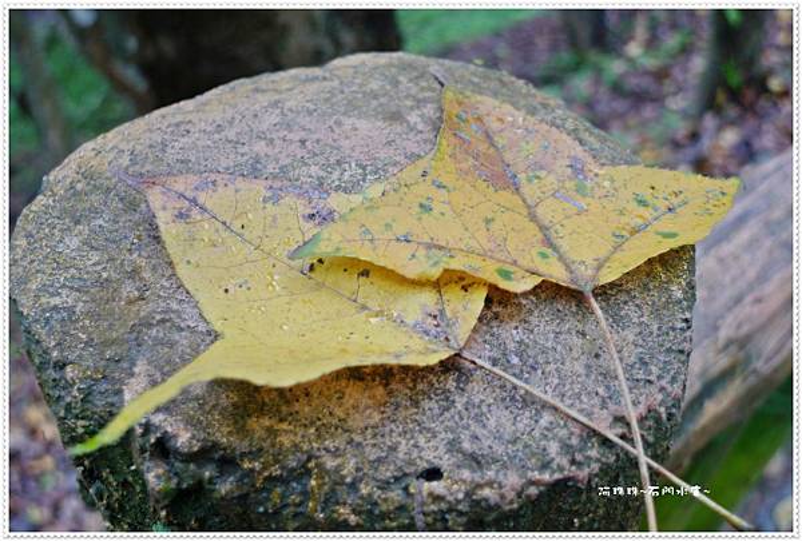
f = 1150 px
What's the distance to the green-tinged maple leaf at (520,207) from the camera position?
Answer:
30.0 centimetres
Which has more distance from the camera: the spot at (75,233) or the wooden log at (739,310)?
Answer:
the wooden log at (739,310)
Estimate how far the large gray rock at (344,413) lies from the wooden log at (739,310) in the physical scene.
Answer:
17.8 centimetres
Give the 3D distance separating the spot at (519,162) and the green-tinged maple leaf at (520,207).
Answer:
1.6 centimetres
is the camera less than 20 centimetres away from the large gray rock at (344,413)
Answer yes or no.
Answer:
no
